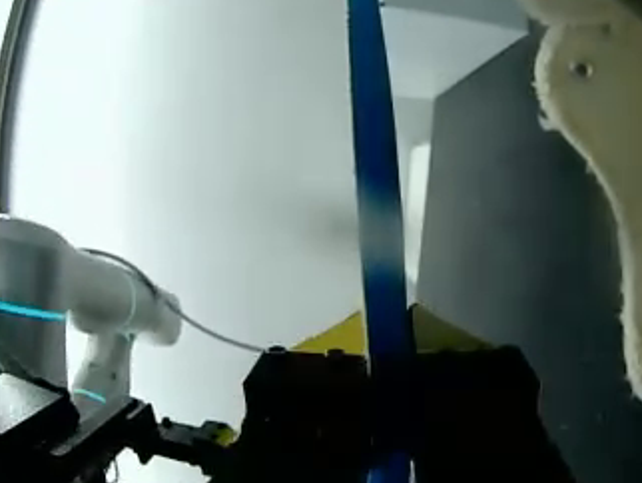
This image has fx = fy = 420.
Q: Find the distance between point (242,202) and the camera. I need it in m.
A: 1.489
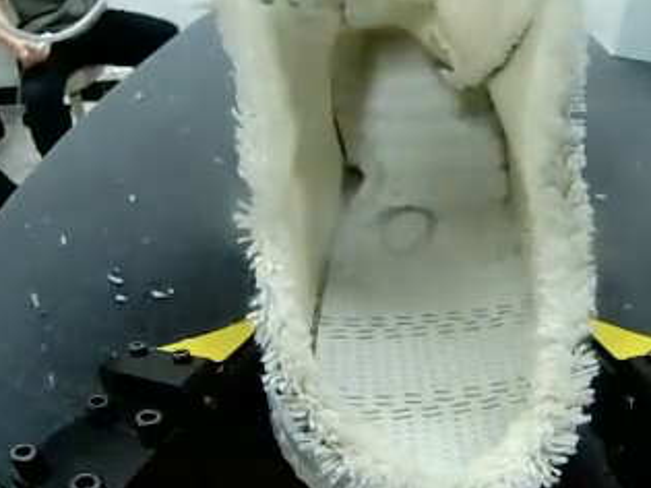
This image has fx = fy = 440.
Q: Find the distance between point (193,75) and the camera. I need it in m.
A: 0.266
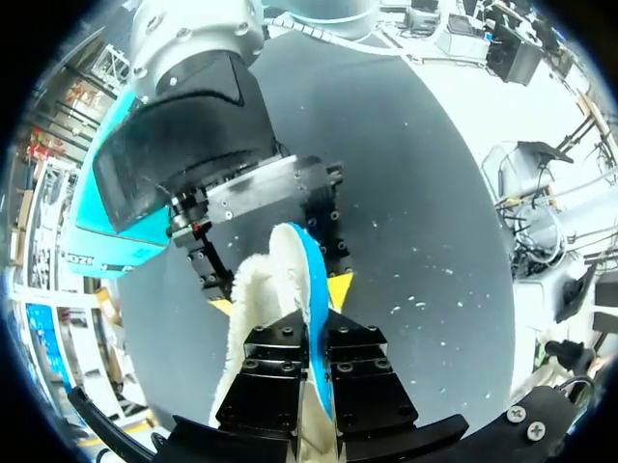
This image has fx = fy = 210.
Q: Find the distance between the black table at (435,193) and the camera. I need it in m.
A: 0.157
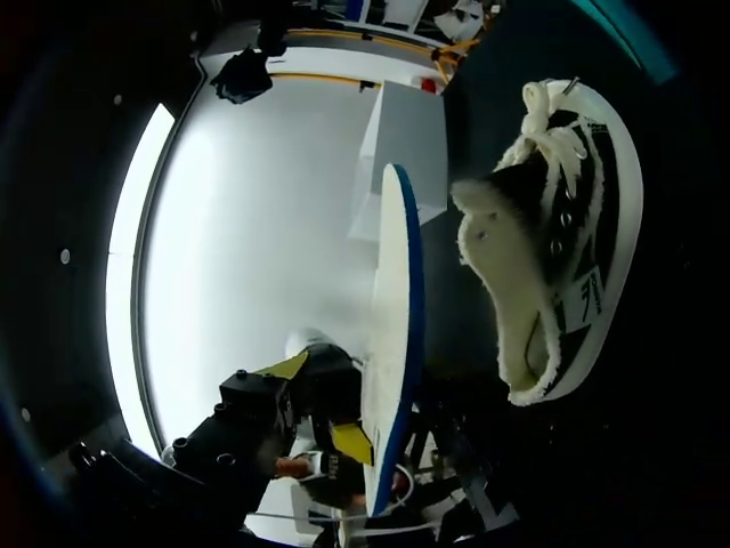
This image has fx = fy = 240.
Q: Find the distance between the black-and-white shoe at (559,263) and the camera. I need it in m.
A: 0.093
